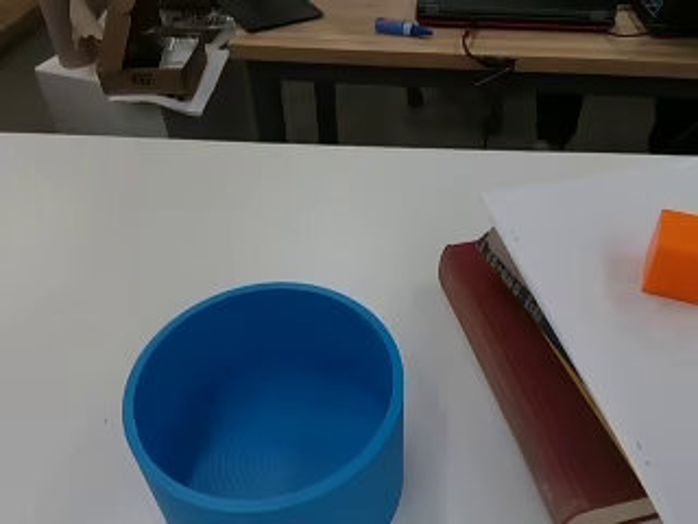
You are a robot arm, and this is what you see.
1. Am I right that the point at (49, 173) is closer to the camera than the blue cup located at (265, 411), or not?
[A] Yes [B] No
B
